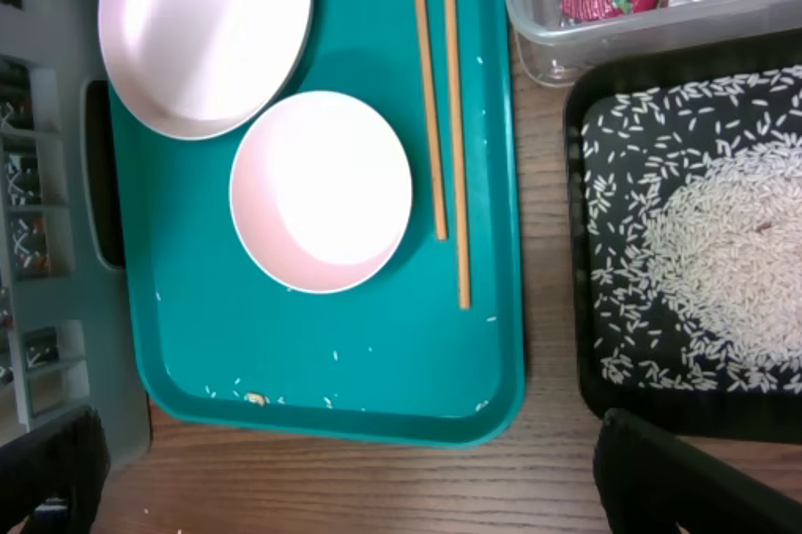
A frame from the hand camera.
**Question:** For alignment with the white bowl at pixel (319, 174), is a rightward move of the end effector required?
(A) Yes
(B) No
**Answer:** (B) No

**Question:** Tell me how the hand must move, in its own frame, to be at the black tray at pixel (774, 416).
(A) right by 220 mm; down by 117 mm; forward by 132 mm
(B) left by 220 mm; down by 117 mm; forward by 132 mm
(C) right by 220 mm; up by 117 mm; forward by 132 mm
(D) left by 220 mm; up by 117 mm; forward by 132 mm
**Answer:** (A) right by 220 mm; down by 117 mm; forward by 132 mm

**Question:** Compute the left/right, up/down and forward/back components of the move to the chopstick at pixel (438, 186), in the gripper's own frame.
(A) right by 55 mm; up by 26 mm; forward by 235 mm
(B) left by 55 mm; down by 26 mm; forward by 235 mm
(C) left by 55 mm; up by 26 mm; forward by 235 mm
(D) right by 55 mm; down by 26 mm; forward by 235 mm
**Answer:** (D) right by 55 mm; down by 26 mm; forward by 235 mm

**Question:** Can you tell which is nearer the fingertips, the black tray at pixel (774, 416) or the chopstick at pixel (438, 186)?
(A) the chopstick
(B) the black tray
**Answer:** (A) the chopstick

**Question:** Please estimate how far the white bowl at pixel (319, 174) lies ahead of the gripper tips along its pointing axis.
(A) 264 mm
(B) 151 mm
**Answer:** (A) 264 mm

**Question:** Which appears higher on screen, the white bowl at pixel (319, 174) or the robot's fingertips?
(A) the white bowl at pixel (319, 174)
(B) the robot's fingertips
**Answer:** (A) the white bowl at pixel (319, 174)

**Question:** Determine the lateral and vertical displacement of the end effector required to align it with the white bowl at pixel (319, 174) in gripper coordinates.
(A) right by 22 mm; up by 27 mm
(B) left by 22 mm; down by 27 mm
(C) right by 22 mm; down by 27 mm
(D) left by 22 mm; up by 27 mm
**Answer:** (B) left by 22 mm; down by 27 mm

